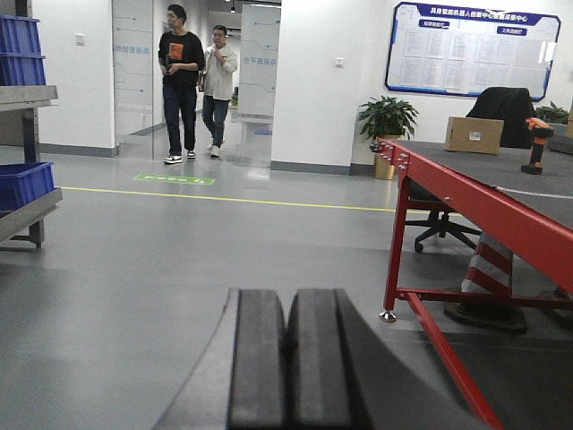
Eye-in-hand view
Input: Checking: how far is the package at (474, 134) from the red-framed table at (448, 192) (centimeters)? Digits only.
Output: 65.5
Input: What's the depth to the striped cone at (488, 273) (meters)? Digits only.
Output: 1.969
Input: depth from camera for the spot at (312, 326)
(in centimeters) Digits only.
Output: 9.4
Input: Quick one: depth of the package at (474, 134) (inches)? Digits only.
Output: 75.6
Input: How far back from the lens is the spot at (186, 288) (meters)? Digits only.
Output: 2.086
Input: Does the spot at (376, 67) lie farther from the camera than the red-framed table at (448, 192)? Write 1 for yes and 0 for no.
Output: 1
